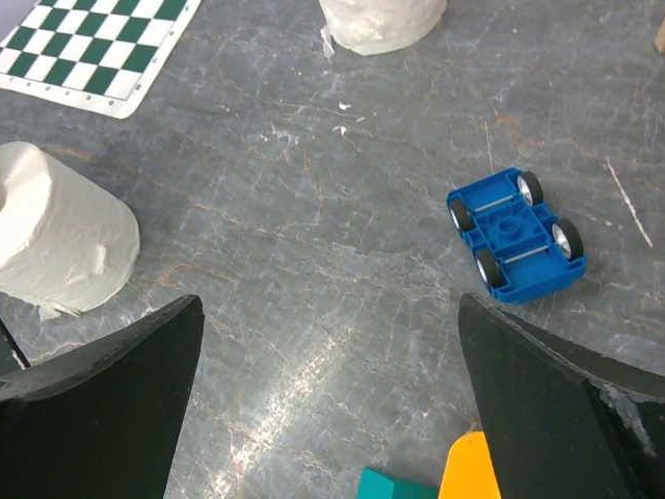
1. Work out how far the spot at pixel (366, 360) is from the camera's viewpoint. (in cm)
Around 31.0 centimeters
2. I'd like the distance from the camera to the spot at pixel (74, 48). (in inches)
Around 21.5 inches
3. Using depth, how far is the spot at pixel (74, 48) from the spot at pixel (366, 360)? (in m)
Around 0.525 meters
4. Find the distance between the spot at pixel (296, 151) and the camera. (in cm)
Around 39.3 centimeters
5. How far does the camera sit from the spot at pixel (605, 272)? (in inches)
Around 11.3 inches
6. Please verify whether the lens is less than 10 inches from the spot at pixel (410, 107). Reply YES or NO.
NO
